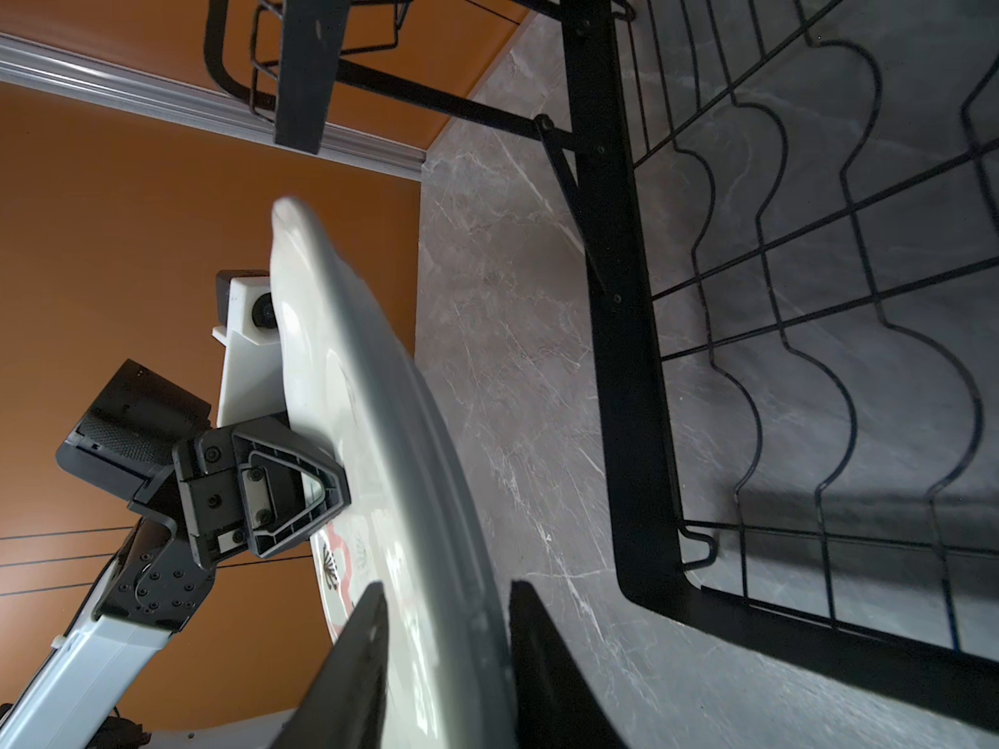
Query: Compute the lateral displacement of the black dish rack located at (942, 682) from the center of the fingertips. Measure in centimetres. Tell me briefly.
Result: From here, 15.5 cm to the right.
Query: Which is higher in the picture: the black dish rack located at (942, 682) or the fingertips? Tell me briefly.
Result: In the picture, the fingertips appear higher than the black dish rack located at (942, 682).
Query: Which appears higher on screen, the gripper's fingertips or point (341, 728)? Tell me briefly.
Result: The gripper's fingertips are higher in the picture.
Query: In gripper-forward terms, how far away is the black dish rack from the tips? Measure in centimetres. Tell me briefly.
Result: Looks like 1.2 cm.
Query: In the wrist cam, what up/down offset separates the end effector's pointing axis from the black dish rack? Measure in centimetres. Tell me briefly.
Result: Roughly 5.4 cm down.
